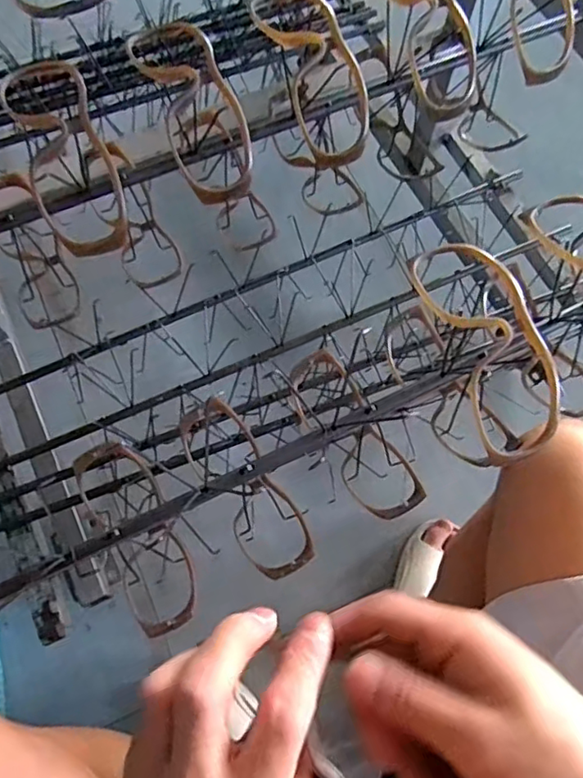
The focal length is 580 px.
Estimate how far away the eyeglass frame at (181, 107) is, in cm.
40.7
